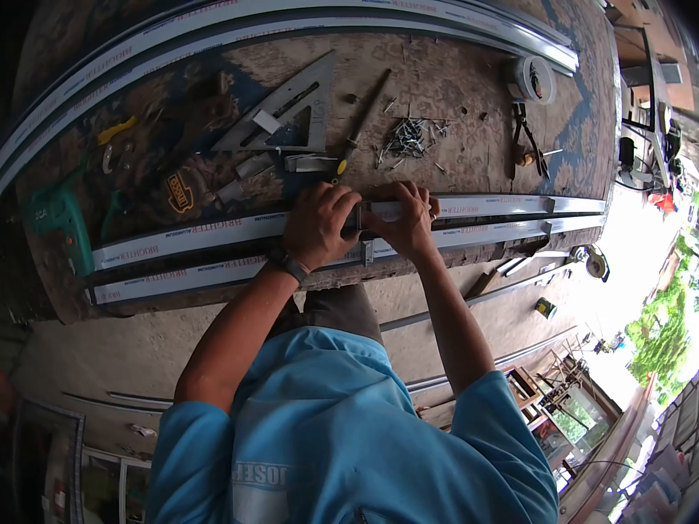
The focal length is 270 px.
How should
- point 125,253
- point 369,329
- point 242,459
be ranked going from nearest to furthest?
point 242,459, point 125,253, point 369,329

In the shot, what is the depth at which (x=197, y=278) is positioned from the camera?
39.2 cm

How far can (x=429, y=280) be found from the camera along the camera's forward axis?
1.329 feet

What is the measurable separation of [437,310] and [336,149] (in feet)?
0.99

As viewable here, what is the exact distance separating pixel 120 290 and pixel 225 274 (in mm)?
227

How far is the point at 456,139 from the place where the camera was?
0.47 meters

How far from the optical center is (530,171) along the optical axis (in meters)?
0.57

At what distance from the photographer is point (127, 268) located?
0.37 meters

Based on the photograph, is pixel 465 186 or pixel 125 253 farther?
pixel 465 186

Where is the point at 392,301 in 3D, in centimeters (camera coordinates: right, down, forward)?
(26.6, 24.4, 164.7)

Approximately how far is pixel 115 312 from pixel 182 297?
0.18 metres

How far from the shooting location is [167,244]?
14.24 inches

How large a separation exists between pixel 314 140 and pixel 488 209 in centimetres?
40.3

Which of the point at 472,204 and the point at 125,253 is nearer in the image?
the point at 125,253

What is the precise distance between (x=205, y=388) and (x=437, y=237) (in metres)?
0.48

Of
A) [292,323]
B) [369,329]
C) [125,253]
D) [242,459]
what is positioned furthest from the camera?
[369,329]

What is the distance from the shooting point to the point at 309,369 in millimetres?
372

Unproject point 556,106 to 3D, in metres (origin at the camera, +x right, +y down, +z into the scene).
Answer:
(0.586, -0.448, 0.495)

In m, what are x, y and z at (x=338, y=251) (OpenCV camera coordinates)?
(-0.018, -0.016, 0.418)

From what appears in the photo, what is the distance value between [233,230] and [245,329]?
16.1 centimetres

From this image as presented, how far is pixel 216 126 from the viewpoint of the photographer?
338 mm

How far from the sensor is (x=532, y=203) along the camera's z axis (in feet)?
1.91

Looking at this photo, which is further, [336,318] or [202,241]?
[336,318]
